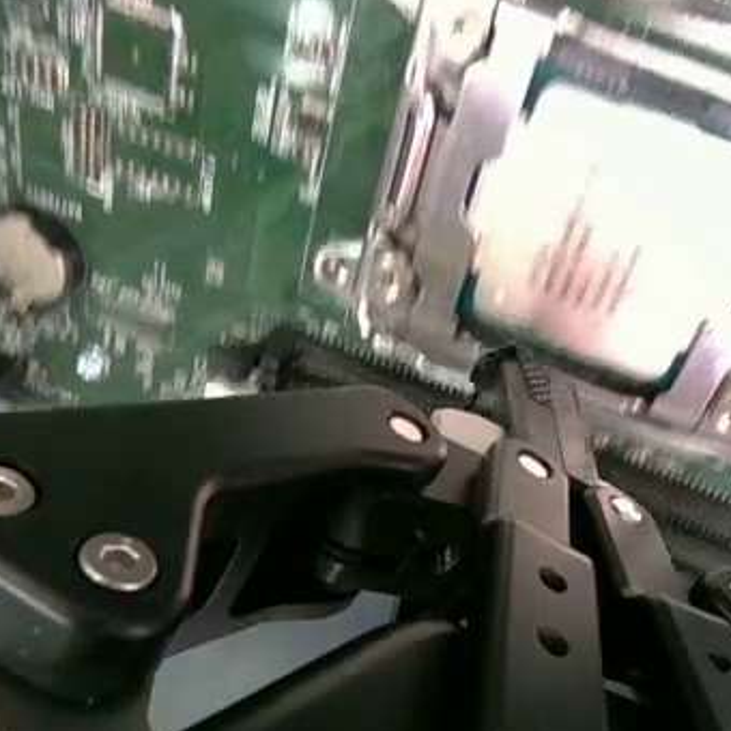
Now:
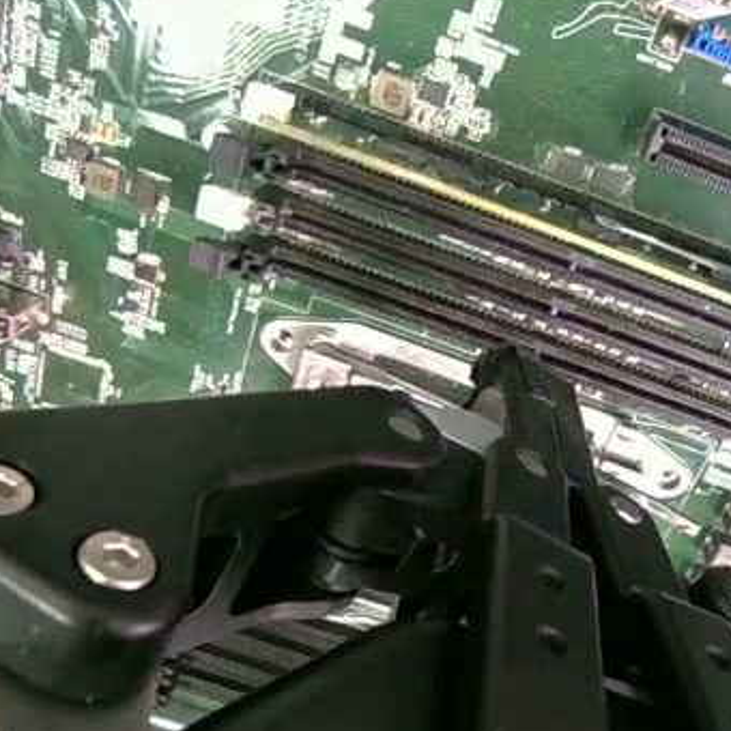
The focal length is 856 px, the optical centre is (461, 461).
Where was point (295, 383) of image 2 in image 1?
[420, 25]
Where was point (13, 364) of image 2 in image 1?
[67, 28]
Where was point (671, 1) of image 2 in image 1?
out of view
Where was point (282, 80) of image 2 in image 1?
out of view
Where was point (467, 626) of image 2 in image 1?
on the gripper
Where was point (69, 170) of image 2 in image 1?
out of view
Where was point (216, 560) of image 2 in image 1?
on the gripper
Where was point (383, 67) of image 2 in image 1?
out of view
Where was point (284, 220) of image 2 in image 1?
out of view
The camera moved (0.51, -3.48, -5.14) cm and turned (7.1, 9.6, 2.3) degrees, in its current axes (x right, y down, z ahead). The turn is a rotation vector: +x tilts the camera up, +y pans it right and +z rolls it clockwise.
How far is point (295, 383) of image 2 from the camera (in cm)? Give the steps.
In image 1: (420, 25)
Lens distortion: small
With the camera's turn undone = (420, 25) rotated by (-7.1, -9.6, -2.3) degrees = (265, 148)
Parallax in y = 148 - 383 = -235 px
Pixels from centre = 148 - 461 = -313 px
Depth = (focal length · move down - pixels from centre · move ahead) / parallax = (856 · (-3.48) - (-313) · (-5.14)) / (-235) = (-2978.88 - 1608.82) / (-235) = -4587.7 / (-235) = 19.5 cm
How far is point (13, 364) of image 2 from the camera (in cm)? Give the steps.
In image 1: (67, 28)
Lens distortion: small
With the camera's turn undone = (67, 28) rotated by (-7.1, -9.6, -2.3) degrees = (-111, 139)
Parallax in y = 139 - 364 = -225 px
Pixels from centre = 139 - 461 = -322 px
Depth = (focal length · move down - pixels from centre · move ahead) / parallax = (856 · (-3.48) - (-322) · (-5.14)) / (-225) = (-2978.88 - 1655.08) / (-225) = -4633.96 / (-225) = 20.6 cm
